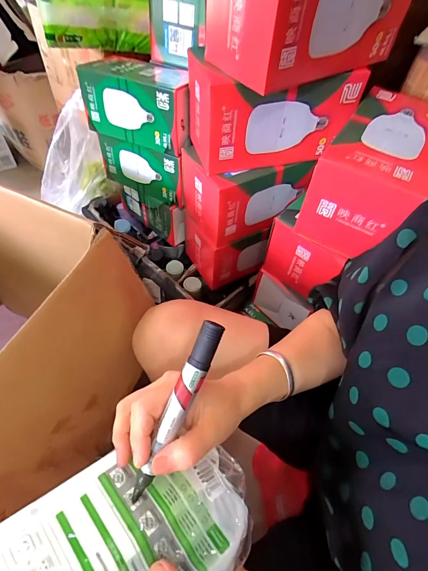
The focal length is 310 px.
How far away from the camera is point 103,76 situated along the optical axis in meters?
0.507

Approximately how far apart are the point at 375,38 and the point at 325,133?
0.400 ft

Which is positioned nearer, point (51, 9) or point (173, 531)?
point (173, 531)

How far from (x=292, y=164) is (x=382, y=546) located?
0.484m

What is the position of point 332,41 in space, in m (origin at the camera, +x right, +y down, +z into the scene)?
(0.141, -0.290, 0.371)

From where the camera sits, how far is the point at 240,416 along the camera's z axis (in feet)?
0.958

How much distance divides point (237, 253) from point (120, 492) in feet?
1.472

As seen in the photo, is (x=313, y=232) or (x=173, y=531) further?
(x=313, y=232)

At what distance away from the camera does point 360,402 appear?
0.921ft

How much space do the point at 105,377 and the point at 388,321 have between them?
36.7 centimetres

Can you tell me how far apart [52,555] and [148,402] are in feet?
0.368

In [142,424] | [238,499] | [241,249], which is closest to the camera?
[142,424]

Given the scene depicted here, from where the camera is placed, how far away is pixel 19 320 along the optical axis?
0.878 m

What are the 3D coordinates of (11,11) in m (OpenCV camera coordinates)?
(-0.562, -0.760, 0.865)

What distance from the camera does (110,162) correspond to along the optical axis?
2.098ft

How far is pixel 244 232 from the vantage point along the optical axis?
57.9cm

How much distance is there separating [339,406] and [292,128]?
1.248 ft

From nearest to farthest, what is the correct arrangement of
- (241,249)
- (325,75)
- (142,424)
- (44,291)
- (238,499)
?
(142,424)
(238,499)
(325,75)
(241,249)
(44,291)

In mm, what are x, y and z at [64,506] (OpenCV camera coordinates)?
(-112, 165, 234)

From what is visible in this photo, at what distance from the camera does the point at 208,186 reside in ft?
1.601

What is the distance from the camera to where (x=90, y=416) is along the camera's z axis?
42.0 centimetres

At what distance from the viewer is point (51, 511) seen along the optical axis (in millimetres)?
230

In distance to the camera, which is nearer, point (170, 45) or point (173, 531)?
point (173, 531)
